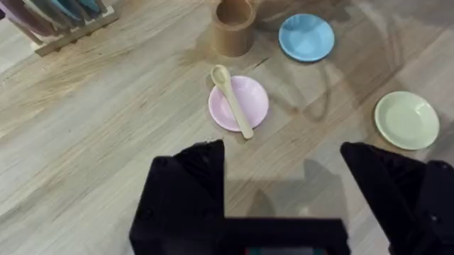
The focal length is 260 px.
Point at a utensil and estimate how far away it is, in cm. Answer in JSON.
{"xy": [233, 100], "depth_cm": 33.4}
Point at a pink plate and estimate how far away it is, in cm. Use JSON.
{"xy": [255, 108], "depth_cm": 34.2}
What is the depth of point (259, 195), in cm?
31.5
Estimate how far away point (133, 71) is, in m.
0.369
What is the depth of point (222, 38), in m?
0.341
